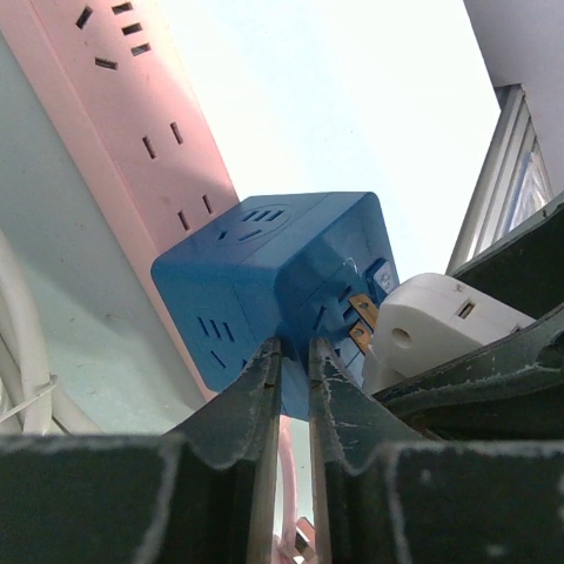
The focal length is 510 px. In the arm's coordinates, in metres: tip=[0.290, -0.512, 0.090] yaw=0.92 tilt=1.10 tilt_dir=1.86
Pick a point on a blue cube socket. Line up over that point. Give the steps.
Blue cube socket: pixel (260, 281)
Where the gripper would land: (294, 347)
Error right in the image ~ -0.011 m
Error up in the image ~ 0.019 m
Image right, in the arm's axes = (cos(yaw), sin(yaw)) = (cos(0.92), sin(0.92)) = (0.606, 0.796)
Image up, in the arm's axes = (-sin(yaw), cos(yaw)) = (-0.796, 0.606)
Move = error right * image right + error up * image up = -0.011 * (0.606, 0.796) + 0.019 * (-0.796, 0.606) = (-0.022, 0.003) m
New position = tip + move = (0.290, -0.512) + (-0.022, 0.003) = (0.268, -0.509) m
Distance to move = sqrt((-0.022)**2 + 0.003**2) = 0.022 m
Lined up to begin with (within 0.02 m)? 0.022 >= 0.02, so no
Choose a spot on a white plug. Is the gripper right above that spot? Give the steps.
White plug: pixel (443, 317)
Where the gripper would land: (294, 347)
Error right in the image ~ 0.007 m
Error up in the image ~ 0.011 m
Image right, in the arm's axes = (cos(yaw), sin(yaw)) = (cos(0.92), sin(0.92)) = (0.606, 0.796)
Image up, in the arm's axes = (-sin(yaw), cos(yaw)) = (-0.796, 0.606)
Move = error right * image right + error up * image up = 0.007 * (0.606, 0.796) + 0.011 * (-0.796, 0.606) = (-0.005, 0.012) m
New position = tip + move = (0.290, -0.512) + (-0.005, 0.012) = (0.285, -0.500) m
Distance to move = sqrt((-0.005)**2 + 0.012**2) = 0.013 m
Lined up (within 0.02 m)? 0.013 < 0.02, so yes
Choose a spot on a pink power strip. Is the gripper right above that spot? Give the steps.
Pink power strip: pixel (93, 49)
Where the gripper would land: (294, 347)
Error right in the image ~ -0.031 m
Error up in the image ~ 0.091 m
Image right, in the arm's axes = (cos(yaw), sin(yaw)) = (cos(0.92), sin(0.92)) = (0.606, 0.796)
Image up, in the arm's axes = (-sin(yaw), cos(yaw)) = (-0.796, 0.606)
Move = error right * image right + error up * image up = -0.031 * (0.606, 0.796) + 0.091 * (-0.796, 0.606) = (-0.091, 0.030) m
New position = tip + move = (0.290, -0.512) + (-0.091, 0.030) = (0.199, -0.482) m
Distance to move = sqrt((-0.091)**2 + 0.030**2) = 0.096 m
Lined up (within 0.02 m)? 0.096 >= 0.02, so no
